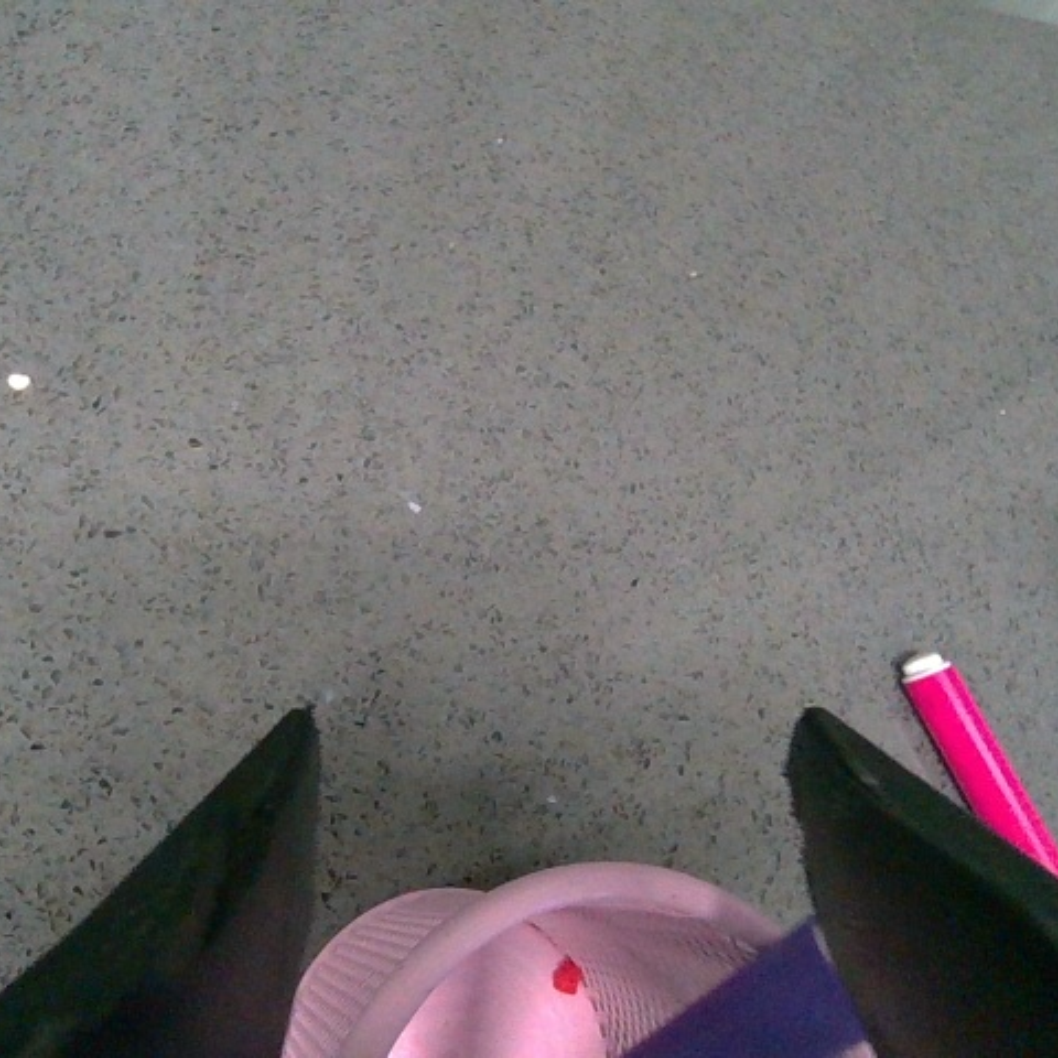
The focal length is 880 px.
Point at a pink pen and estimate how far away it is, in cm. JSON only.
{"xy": [935, 688], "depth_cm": 27.0}
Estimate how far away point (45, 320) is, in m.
0.24
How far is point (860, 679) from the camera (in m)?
0.28
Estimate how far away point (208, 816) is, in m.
0.08
